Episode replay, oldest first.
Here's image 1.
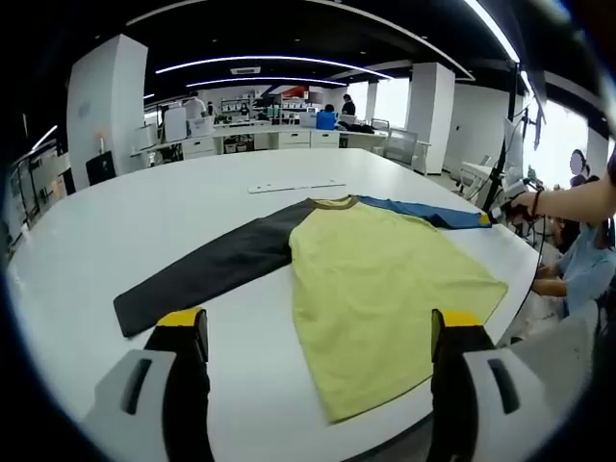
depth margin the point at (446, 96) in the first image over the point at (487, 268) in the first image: 269.1 centimeters
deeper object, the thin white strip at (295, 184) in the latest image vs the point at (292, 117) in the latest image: The point at (292, 117) in the latest image
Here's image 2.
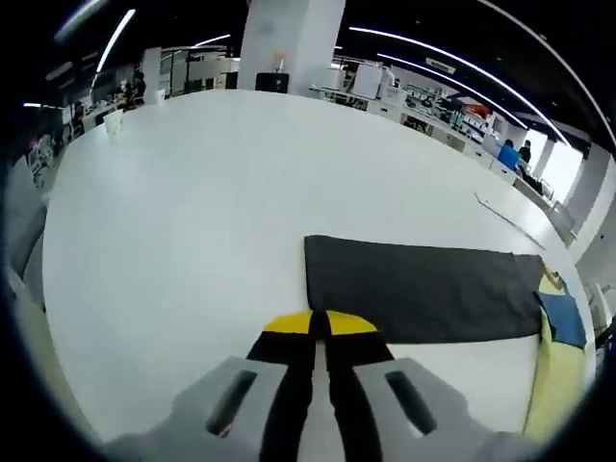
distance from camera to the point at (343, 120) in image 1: 289.6 centimeters
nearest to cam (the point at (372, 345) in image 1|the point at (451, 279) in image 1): The point at (372, 345) in image 1
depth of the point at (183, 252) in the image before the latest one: 31.5 centimeters
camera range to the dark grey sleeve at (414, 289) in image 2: 16.1 centimeters
